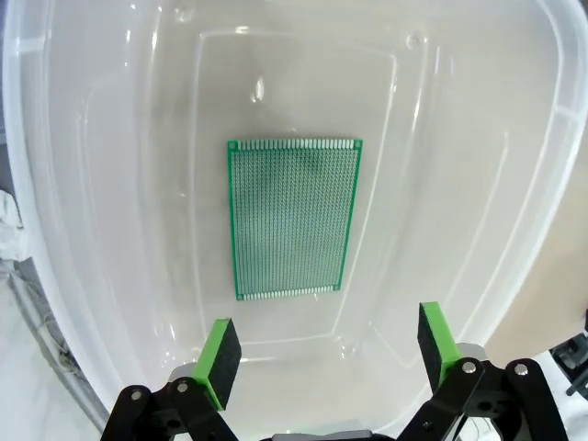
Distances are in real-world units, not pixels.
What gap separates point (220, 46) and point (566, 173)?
0.183 metres

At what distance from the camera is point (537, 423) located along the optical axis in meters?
0.061

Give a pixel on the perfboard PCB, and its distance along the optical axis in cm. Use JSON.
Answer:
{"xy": [295, 219], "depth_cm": 21.9}

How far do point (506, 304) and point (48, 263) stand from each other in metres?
0.212

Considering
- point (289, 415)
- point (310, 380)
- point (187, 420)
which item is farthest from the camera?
point (310, 380)

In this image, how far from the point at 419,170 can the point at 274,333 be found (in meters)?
0.174

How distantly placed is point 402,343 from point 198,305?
161mm

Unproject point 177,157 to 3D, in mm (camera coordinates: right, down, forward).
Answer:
(-67, -39, 181)

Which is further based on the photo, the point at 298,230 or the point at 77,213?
the point at 298,230

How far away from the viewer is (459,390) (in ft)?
0.269

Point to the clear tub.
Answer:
(84, 231)

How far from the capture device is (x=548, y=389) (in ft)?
0.233

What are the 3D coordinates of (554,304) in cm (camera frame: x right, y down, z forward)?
(40.9, 12.5, 40.2)

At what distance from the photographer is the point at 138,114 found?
0.533 feet

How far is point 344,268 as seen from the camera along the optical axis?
9.85 inches

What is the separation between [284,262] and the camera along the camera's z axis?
23.5cm

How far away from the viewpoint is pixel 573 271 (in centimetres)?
36.9

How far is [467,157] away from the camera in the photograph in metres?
0.174

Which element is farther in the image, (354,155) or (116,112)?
(354,155)
